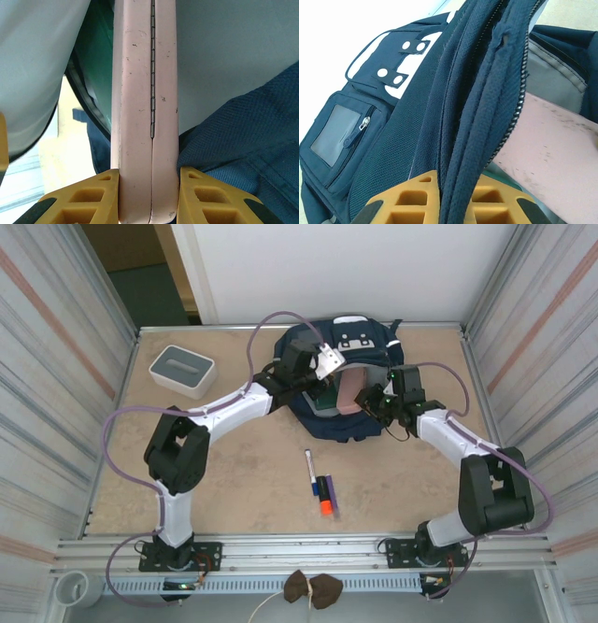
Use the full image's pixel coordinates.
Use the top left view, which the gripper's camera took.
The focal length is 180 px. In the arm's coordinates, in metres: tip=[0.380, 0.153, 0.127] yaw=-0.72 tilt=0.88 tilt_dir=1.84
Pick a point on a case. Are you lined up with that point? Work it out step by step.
Case: at (145, 116)
Going straight down, the gripper lands at: (234, 144)
Offset right in the image: about 0.003 m
Offset up in the image: about 0.031 m
Image right, in the arm's axes = (cos(yaw), sin(yaw)) = (cos(-0.72), sin(-0.72)) = (0.752, -0.659)
Image up, in the arm's axes = (-sin(yaw), cos(yaw)) = (0.659, 0.752)
Move = offset right * image right + offset up * image up = 0.003 * (0.752, -0.659) + 0.031 * (0.659, 0.752) = (0.023, 0.021) m
New position = tip + move = (0.380, 0.153) + (0.023, 0.021) = (0.403, 0.174) m
Length of the move = sqrt(0.023^2 + 0.021^2) = 0.031 m
Lined up (within 0.02 m)? 0.031 >= 0.02, so no
